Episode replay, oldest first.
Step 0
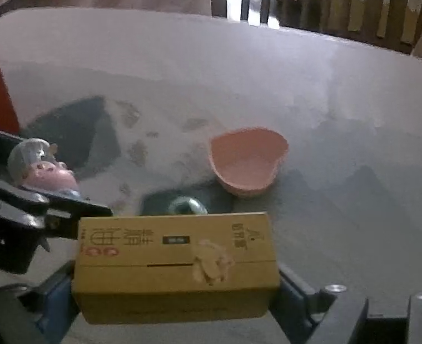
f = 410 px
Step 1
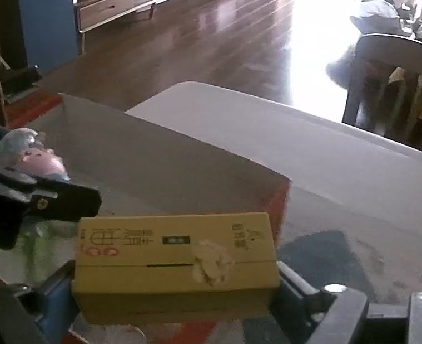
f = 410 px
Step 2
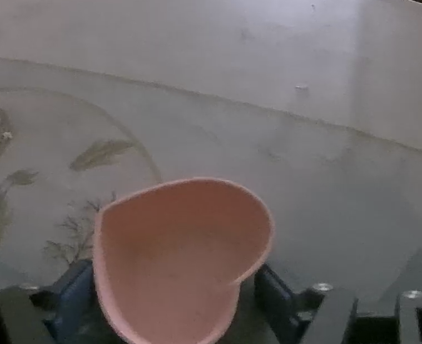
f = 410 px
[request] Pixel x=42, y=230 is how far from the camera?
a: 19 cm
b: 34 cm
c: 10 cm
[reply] a
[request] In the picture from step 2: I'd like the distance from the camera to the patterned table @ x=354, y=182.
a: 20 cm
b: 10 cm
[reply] a
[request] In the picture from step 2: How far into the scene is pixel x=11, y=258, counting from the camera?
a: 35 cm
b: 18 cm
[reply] b
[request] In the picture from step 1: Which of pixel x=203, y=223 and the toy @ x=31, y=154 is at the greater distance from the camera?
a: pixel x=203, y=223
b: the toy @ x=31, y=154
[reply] b
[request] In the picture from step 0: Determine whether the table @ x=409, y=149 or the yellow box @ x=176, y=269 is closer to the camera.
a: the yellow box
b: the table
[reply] a
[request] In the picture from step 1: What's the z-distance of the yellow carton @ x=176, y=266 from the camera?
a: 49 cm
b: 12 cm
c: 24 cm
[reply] b
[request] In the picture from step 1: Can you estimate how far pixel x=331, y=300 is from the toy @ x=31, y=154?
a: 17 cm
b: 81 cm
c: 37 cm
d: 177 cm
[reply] a
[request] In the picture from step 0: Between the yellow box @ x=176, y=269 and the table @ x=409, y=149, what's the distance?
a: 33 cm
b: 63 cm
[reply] a
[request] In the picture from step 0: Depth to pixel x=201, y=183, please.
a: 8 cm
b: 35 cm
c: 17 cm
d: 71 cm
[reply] b
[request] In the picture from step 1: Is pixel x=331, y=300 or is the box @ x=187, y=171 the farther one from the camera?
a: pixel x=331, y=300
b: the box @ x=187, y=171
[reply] b
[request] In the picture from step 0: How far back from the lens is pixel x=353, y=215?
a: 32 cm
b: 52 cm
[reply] a
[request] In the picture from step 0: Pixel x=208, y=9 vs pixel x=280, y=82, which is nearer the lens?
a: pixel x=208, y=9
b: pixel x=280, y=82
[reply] b
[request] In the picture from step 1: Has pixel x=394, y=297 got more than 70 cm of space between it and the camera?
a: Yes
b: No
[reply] b
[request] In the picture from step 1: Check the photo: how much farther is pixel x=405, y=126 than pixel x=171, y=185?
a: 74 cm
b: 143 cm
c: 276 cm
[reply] b
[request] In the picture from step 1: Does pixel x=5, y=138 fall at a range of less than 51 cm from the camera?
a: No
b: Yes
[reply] b
